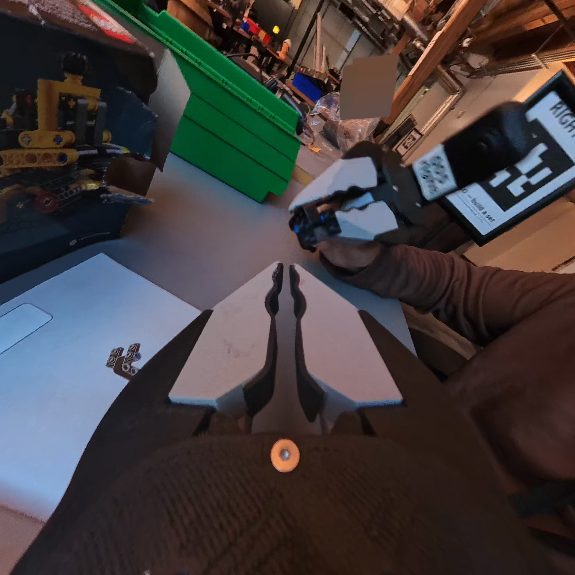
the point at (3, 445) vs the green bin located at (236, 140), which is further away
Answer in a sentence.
Of the point at (3, 445) and the green bin located at (236, 140), the one with the larger depth is the green bin located at (236, 140).
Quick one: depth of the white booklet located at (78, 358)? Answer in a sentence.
The depth of the white booklet located at (78, 358) is 12.6 centimeters.
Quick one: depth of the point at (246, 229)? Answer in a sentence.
From the lens, the point at (246, 229) is about 29.5 centimeters away.
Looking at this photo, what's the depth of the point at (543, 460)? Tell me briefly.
The depth of the point at (543, 460) is 23.3 centimeters.
